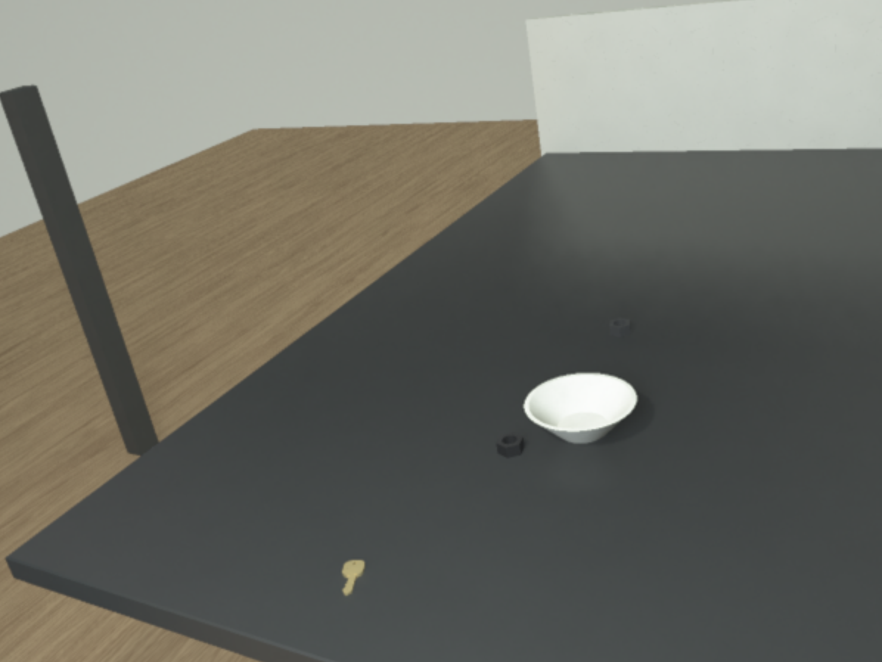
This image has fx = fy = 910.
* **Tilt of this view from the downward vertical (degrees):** 65
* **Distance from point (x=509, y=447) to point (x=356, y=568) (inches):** 8.4
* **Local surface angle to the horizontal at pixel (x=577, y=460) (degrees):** 0
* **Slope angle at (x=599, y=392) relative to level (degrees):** 48
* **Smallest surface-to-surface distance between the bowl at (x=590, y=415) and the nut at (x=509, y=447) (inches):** 0.8
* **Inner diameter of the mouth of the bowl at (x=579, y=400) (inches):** 4.3
